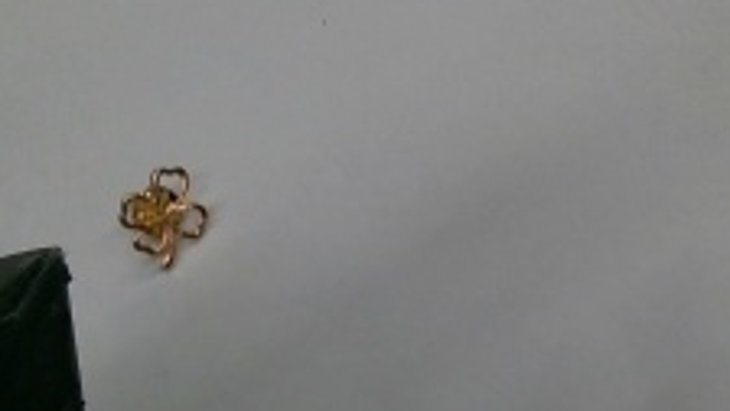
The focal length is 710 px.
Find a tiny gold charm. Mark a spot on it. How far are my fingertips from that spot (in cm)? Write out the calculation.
Where the fingertips would meet: pixel (432, 311), depth: about 11.4 cm
Tiny gold charm: pixel (161, 216), depth: about 15.2 cm
Forward = object depth - fingertip depth = 15.2 - 11.4 = 3.8 cm
Right of the fingertips: about -5.5 cm
Down from the fingertips: about -1.8 cm
Distance = sqrt(forward^2 + right^2 + down^2) = sqrt(3.8^2 + (-5.5)^2 + (-1.8)^2) = 6.9 cm
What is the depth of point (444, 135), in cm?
16.1
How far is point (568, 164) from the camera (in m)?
0.155
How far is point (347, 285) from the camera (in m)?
0.148
